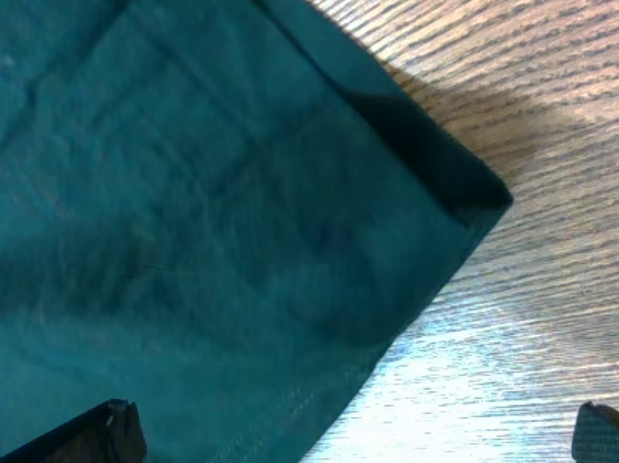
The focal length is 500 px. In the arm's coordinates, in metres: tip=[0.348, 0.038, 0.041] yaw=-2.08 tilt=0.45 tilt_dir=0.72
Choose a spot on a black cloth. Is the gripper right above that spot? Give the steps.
Black cloth: at (184, 210)
Going straight down, the gripper lands at: (436, 317)
Offset right in the image ≈ -0.084 m
Offset up in the image ≈ 0.025 m
Image right, in the arm's axes = (cos(yaw), sin(yaw)) = (cos(-2.08), sin(-2.08)) = (-0.487, -0.873)
Image up, in the arm's axes = (-sin(yaw), cos(yaw)) = (0.873, -0.487)
Move = offset right × image right + offset up × image up = -0.084 × (-0.487, -0.873) + 0.025 × (0.873, -0.487) = (0.063, 0.061) m
Goal = tip + move = (0.348, 0.038) + (0.063, 0.061) = (0.411, 0.099) m
Length of the move = √(0.063² + 0.061²) = 0.088 m
Lined up (within 0.02 m)? 0.088 ≥ 0.02, so no
